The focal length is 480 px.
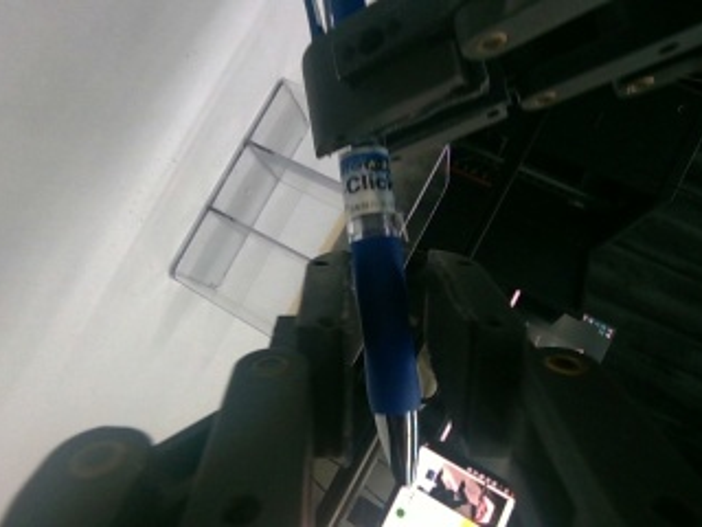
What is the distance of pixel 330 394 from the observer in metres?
0.07

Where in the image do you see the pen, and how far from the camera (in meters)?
[385, 319], 0.090 meters

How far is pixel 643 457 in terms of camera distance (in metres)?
0.05

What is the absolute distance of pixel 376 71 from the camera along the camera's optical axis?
9.4 centimetres

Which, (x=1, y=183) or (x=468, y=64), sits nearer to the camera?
(x=468, y=64)

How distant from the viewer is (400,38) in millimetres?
87

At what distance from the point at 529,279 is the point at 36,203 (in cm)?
176.7

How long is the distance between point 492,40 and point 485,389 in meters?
0.06

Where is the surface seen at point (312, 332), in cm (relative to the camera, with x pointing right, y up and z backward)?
(-0.6, -1.1, -7.4)

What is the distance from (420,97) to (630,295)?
265.9 centimetres

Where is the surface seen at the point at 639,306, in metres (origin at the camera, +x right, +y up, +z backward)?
(1.425, -0.212, -2.360)

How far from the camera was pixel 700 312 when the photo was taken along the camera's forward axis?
7.517ft

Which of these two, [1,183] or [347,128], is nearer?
[347,128]

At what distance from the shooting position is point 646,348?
2399mm

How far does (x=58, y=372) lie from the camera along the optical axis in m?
0.21

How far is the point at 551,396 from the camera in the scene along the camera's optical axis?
0.200ft

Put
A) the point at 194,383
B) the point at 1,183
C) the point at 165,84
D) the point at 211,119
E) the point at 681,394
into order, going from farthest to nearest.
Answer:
the point at 681,394, the point at 194,383, the point at 211,119, the point at 165,84, the point at 1,183

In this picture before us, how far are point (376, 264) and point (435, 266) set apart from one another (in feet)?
0.04
